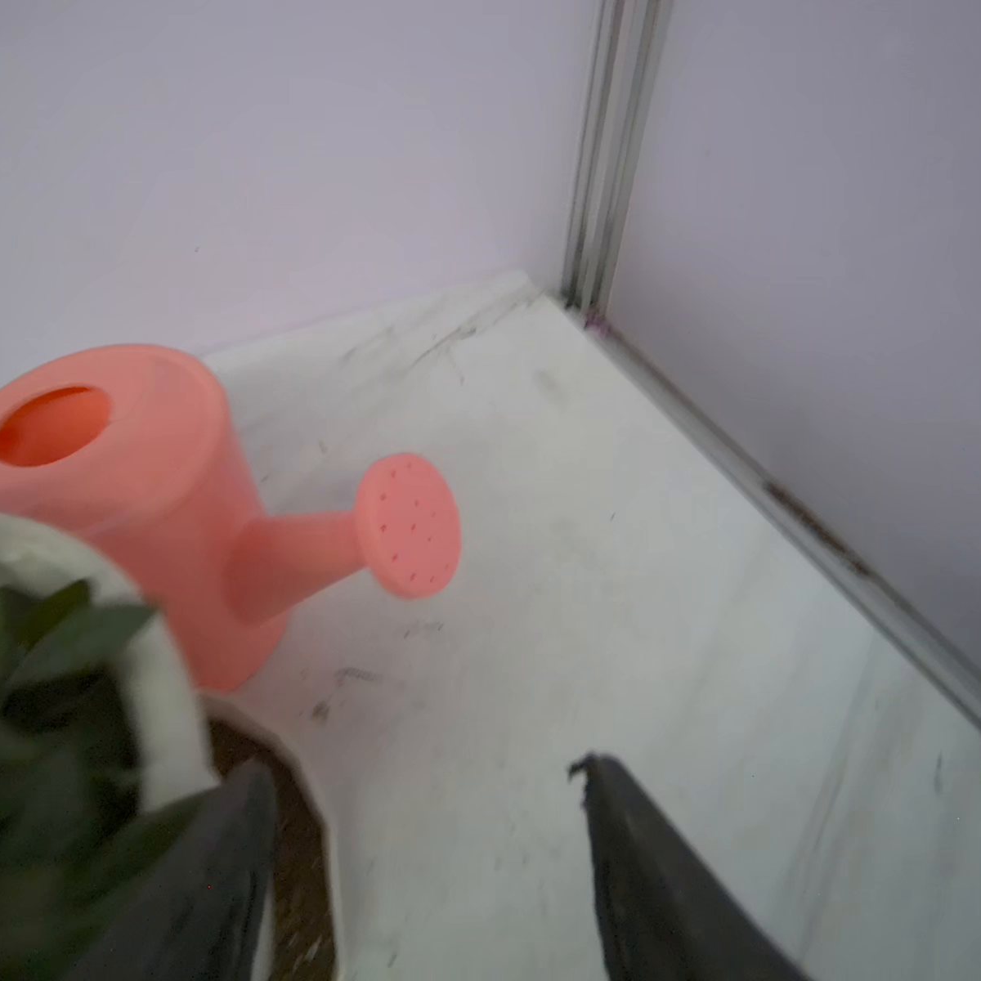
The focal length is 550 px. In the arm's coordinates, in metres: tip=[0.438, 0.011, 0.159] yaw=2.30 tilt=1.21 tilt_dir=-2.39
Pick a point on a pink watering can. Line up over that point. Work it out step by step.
Pink watering can: at (154, 493)
Where the gripper would land: (443, 906)
Error right in the picture ≈ -0.083 m
Error up in the picture ≈ 0.086 m
Picture right, in the arm's axes = (cos(yaw), sin(yaw)) = (cos(2.30), sin(2.30)) = (-0.666, 0.746)
Picture up, in the arm's axes = (-sin(yaw), cos(yaw)) = (-0.746, -0.666)
Move = error right * picture right + error up * picture up = -0.083 * (-0.666, 0.746) + 0.086 * (-0.746, -0.666) = (-0.009, -0.119) m
New position = tip + move = (0.438, 0.011) + (-0.009, -0.119) = (0.429, -0.108) m
Distance to move = sqrt((-0.009)^2 + (-0.119)^2) = 0.119 m
Lined up before the move (within 0.02 m)? 0.119 >= 0.02, so no
